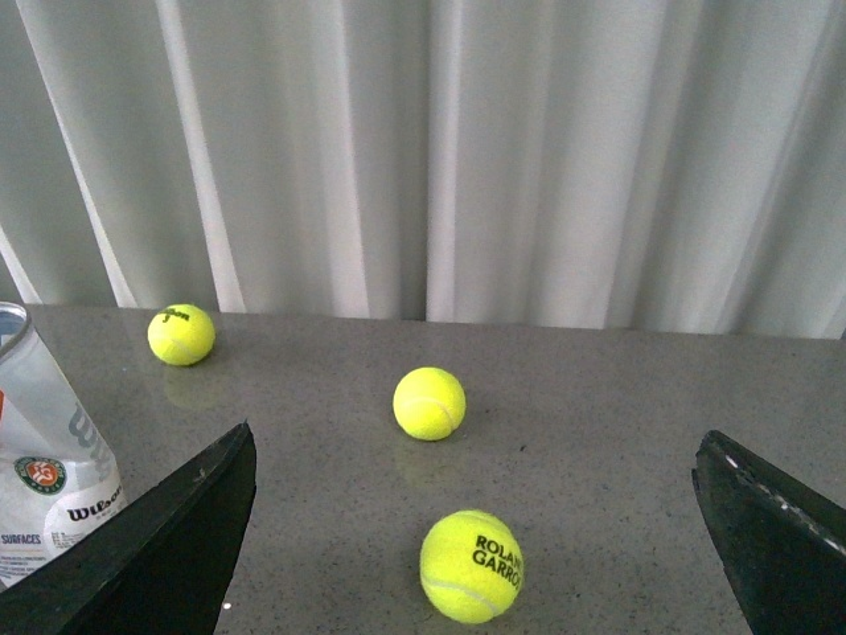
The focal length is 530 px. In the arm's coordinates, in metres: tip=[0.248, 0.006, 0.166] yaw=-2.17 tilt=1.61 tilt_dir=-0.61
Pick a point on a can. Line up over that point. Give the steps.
Can: at (46, 451)
Spot straight below the gripper: below the picture
Offset right in the picture ≈ -0.206 m
Offset up in the picture ≈ 0.129 m
Picture right, in the arm's axes = (cos(yaw), sin(yaw)) = (cos(-2.17), sin(-2.17)) = (-0.564, -0.826)
Picture up, in the arm's axes = (-sin(yaw), cos(yaw)) = (0.826, -0.564)
Move = offset right · picture right + offset up · picture up = -0.206 · (-0.564, -0.826) + 0.129 · (0.826, -0.564) = (0.223, 0.097) m
Goal = tip + move = (0.248, 0.006) + (0.223, 0.097) = (0.471, 0.103) m
Length of the move = √(0.223² + 0.097²) = 0.243 m
Lined up before moving (within 0.02 m)? 0.243 ≥ 0.02, so no
